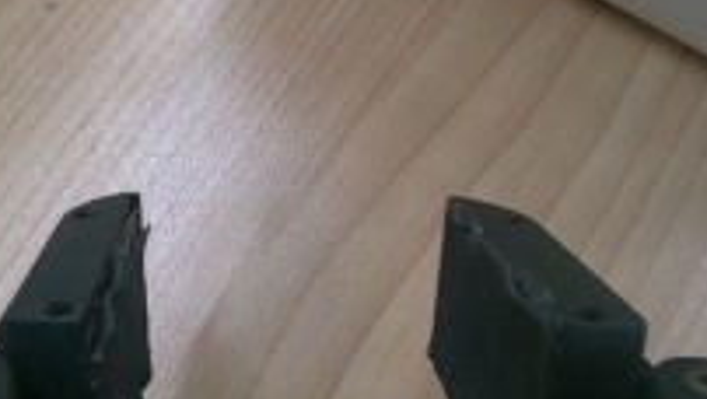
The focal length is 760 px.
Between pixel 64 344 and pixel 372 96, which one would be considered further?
pixel 372 96

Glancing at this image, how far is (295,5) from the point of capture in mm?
164

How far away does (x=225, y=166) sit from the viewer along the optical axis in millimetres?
151

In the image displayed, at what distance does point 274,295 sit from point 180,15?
0.06m

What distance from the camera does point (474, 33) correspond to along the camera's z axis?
167 mm

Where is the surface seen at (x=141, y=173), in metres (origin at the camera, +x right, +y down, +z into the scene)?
(-0.042, -0.005, 0.149)

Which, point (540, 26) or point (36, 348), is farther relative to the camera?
point (540, 26)

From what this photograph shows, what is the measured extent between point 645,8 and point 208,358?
10.9 cm

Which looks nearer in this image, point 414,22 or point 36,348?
point 36,348

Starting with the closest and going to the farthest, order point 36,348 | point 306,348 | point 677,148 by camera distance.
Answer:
point 36,348
point 306,348
point 677,148

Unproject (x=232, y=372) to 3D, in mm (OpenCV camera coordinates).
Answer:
(-23, 33, 139)

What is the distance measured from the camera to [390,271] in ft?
0.49

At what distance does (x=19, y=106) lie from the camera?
0.490 ft

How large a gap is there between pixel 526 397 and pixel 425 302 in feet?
0.21

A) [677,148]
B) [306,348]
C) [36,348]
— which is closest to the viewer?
[36,348]

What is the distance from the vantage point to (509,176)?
15.8 centimetres

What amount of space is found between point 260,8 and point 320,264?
0.184ft

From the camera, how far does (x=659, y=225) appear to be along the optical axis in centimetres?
15.9

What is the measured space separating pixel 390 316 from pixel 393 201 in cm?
2.3

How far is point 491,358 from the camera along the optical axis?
0.09 meters

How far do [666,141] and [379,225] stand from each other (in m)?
0.06

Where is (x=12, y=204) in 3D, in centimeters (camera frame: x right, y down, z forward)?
(-6.7, 0.1, 14.3)

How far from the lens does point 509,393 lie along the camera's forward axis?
3.47 inches
